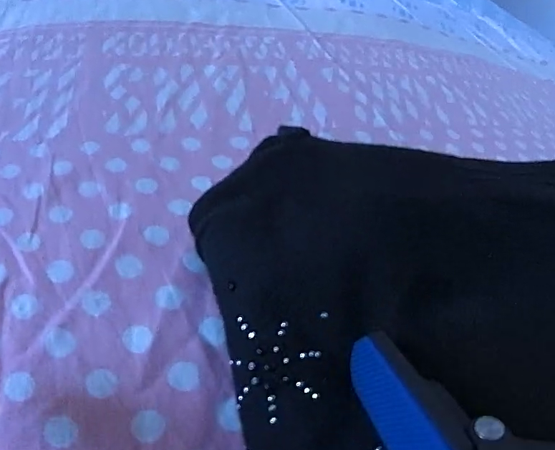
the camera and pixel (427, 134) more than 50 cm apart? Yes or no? no
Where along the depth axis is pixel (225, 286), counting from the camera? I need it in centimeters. 14.6 cm
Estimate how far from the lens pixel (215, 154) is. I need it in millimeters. 215 mm
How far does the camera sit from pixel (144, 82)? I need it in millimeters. 249 mm
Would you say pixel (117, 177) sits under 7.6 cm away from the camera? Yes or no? no
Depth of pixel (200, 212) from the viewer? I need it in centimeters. 16.5 cm
